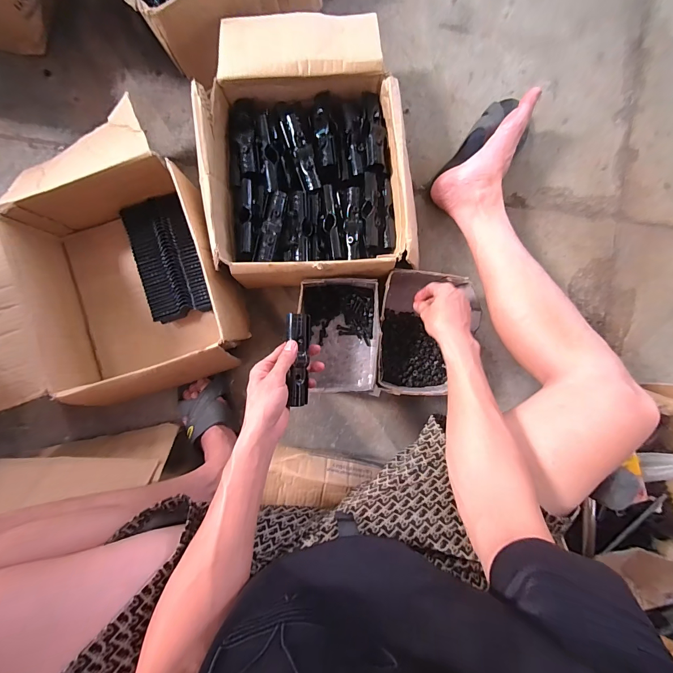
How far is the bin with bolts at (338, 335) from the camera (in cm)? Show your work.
Endpoints: (338, 278), (338, 393)
Physical size ≈ 21.0 cm
Size in the image = 393 - 278 = 115 px
Focal length ≈ 340 px
Distance = focal length × physical size / size in the image = 340 × 21.0 / 115 = 62.1 cm
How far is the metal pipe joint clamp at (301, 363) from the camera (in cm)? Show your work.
Endpoints: (298, 313), (298, 407)
Physical size ≈ 13.4 cm
Size in the image = 407 - 313 = 94 px
Distance = focal length × physical size / size in the image = 340 × 13.4 / 94 = 48.5 cm
